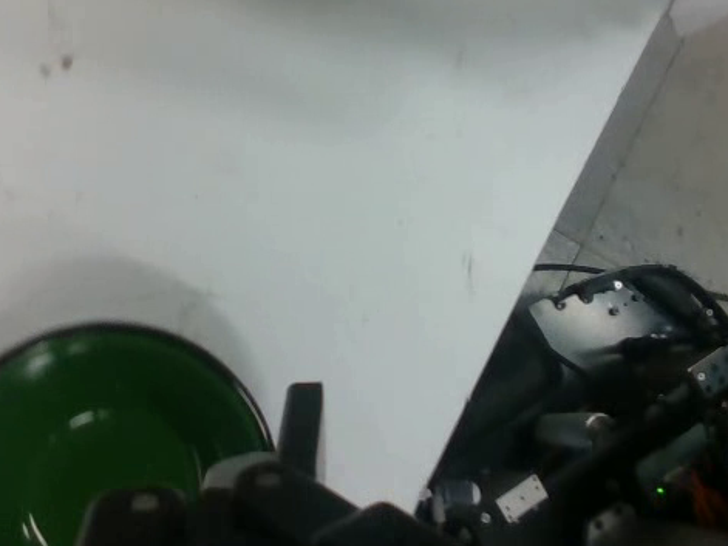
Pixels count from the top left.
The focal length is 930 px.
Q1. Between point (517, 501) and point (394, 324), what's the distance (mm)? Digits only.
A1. 323

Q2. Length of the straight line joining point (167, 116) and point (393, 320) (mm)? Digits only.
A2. 163

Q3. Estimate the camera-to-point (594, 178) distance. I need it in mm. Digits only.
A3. 1180

